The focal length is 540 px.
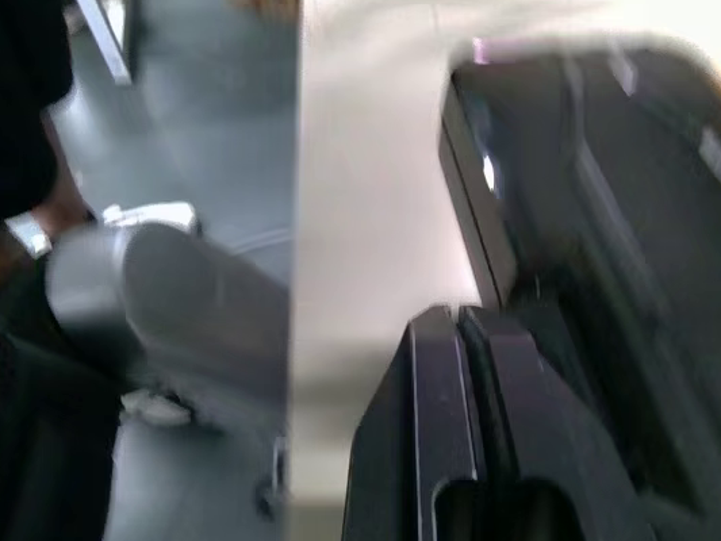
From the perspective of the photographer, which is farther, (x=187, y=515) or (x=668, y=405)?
(x=187, y=515)

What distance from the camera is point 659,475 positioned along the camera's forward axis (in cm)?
7.1

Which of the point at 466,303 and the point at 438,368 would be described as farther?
the point at 466,303

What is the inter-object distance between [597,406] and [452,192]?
0.08m

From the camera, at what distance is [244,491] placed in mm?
822

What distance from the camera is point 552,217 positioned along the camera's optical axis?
0.10 metres

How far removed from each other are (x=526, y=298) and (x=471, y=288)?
1.19 inches

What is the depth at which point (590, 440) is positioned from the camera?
59 millimetres

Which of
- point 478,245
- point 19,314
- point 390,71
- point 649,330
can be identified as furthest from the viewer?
point 19,314

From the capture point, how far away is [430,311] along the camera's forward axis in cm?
8.2

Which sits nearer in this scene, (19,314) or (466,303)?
(466,303)

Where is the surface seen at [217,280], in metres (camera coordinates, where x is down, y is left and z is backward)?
(0.007, 0.091, -0.342)

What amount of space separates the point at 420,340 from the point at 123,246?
9.32 inches

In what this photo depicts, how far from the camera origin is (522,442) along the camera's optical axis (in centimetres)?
5.8

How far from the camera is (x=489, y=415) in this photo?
63 mm

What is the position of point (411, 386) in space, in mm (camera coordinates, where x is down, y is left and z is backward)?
(15, -7, -67)

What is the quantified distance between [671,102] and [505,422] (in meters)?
0.10

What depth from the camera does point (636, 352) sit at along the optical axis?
0.08 m

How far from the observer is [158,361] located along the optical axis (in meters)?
0.30

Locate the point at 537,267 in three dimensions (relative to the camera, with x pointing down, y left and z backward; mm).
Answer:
(-1, -32, -95)

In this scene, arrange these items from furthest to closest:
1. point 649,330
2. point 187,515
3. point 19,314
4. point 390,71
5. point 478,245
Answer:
point 187,515 > point 19,314 > point 390,71 > point 478,245 > point 649,330

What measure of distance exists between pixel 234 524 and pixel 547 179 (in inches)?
32.94

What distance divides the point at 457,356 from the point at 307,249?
0.243 feet
